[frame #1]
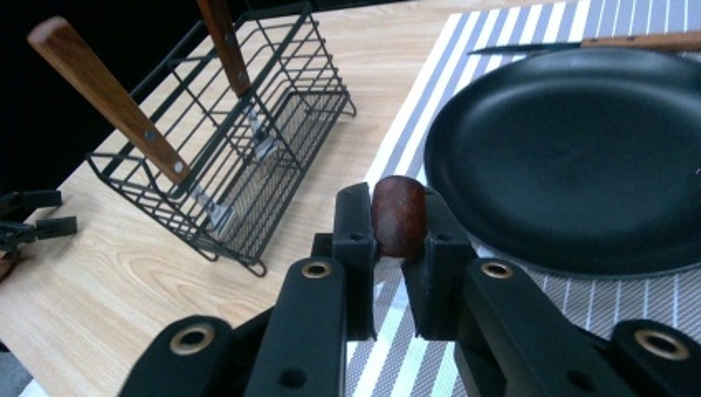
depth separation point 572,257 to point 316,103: 183 millimeters
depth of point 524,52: 362 millimeters
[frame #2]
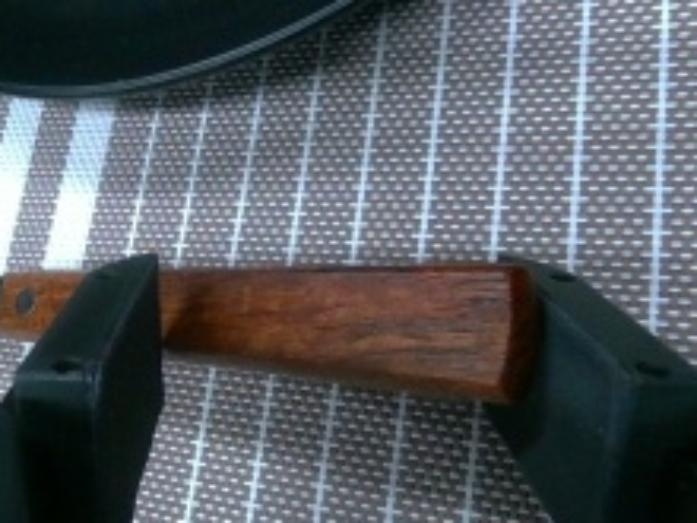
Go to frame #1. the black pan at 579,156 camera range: 266 millimeters
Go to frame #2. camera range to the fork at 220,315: 100 millimeters
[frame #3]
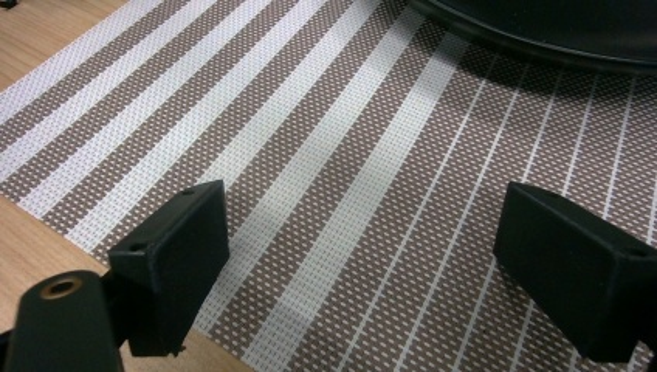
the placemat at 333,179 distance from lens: 112 millimeters
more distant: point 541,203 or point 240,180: point 240,180
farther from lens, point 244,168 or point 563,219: point 244,168
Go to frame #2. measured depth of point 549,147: 129 millimeters
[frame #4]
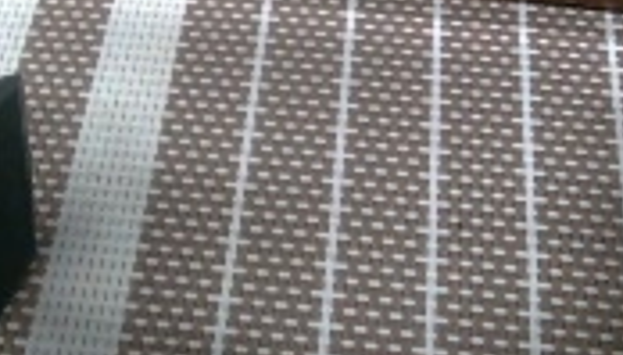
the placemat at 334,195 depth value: 104 millimeters
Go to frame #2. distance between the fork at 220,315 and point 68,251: 70 millimeters
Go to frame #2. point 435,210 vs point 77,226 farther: point 77,226
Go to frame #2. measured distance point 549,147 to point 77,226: 102 millimeters
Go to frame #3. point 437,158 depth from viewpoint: 115 millimeters
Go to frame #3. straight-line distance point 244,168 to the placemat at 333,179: 31 millimeters
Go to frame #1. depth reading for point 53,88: 1163 millimeters
